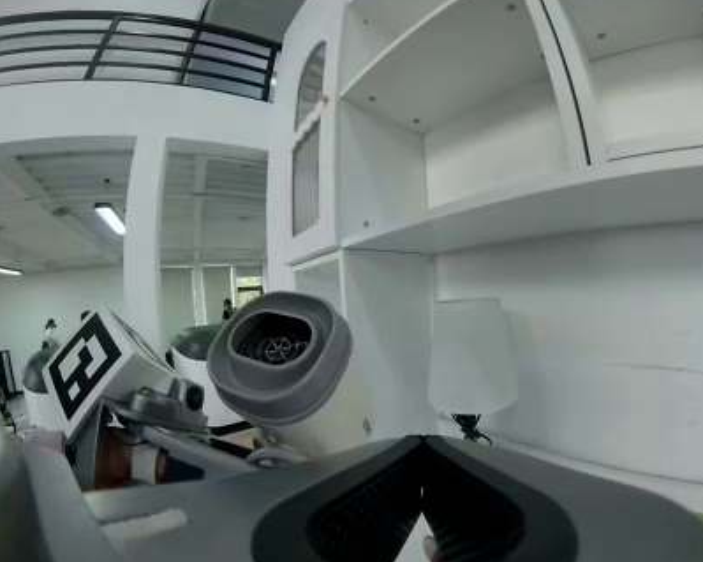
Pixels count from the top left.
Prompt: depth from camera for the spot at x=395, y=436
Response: around 519 mm

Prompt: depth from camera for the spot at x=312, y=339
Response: around 124 mm

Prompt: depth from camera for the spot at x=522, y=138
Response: around 411 mm

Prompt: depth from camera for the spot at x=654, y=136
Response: around 105 mm

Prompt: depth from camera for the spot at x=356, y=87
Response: around 480 mm

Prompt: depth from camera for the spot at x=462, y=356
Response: around 357 mm

